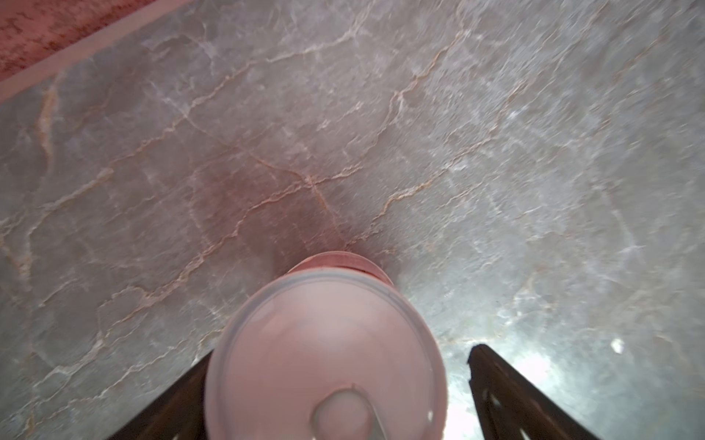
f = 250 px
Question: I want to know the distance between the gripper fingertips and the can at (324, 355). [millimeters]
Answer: 22 millimeters from the fingertips.

